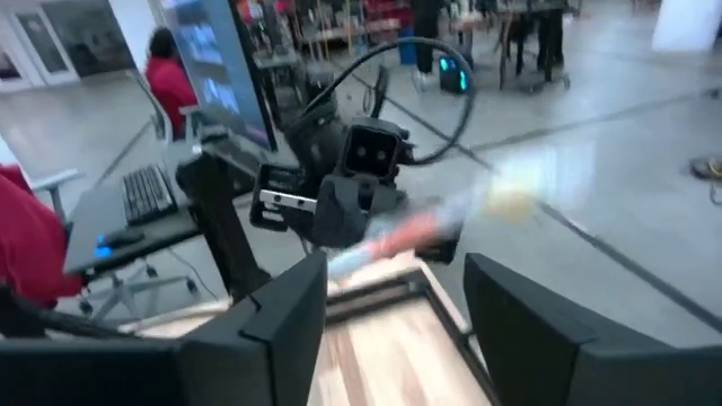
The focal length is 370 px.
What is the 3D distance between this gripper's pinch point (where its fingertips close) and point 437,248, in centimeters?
23.6

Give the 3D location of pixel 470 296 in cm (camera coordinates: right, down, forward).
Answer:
(3.0, 2.5, 9.9)

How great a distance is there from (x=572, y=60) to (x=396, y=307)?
6.119 m

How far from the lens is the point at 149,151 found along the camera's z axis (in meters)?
4.000

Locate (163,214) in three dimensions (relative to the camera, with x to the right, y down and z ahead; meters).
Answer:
(-0.631, 0.033, 1.158)

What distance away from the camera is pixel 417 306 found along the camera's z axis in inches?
31.99

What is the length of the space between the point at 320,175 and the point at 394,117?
14.116 feet

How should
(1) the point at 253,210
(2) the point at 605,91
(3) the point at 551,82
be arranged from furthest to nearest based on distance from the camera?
(3) the point at 551,82 > (2) the point at 605,91 > (1) the point at 253,210

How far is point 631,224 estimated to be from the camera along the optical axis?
2340 millimetres

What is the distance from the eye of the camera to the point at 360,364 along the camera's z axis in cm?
70.6

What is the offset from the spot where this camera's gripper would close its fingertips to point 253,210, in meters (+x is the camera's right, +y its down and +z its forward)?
(-0.103, -0.013, 0.206)

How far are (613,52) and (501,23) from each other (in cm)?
212.5

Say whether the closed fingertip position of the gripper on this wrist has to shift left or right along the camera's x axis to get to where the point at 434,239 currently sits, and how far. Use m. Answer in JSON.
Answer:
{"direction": "right", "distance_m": 0.056}

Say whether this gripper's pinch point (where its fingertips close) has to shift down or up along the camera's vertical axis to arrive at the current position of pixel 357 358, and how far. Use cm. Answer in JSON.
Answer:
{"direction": "down", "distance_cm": 28.5}

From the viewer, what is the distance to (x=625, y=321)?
5.689 feet

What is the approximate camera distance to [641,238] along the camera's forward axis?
7.272 ft

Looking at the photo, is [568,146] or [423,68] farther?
[423,68]

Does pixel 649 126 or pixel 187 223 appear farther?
pixel 649 126

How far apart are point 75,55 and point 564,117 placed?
6445mm

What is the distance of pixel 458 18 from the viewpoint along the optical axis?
201.06 inches

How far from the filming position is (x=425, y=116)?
174.89 inches

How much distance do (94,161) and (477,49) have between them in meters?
5.213

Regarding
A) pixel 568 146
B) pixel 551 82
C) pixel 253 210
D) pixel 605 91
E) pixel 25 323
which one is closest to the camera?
pixel 253 210

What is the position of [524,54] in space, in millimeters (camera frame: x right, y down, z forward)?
(2311, -2125, 5155)

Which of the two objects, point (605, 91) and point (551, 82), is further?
point (551, 82)

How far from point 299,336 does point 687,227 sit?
9.820 ft

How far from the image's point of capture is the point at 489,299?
8.8 centimetres
